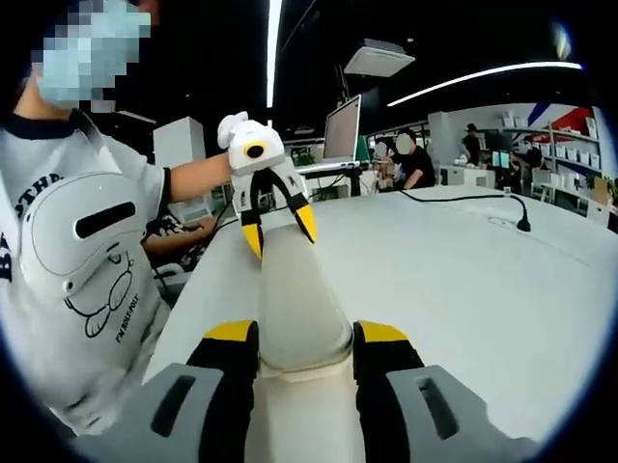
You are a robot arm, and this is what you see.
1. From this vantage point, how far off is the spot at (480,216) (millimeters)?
Its depth is about 344 mm.
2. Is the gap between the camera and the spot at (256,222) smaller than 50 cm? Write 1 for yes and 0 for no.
1
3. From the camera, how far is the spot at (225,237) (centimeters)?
Roughly 42.5 cm from the viewpoint.
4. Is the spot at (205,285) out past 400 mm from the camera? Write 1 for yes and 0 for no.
0
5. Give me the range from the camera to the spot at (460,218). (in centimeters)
That's 35.5 cm.
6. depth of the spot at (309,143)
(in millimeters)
I'd say 5520 mm.
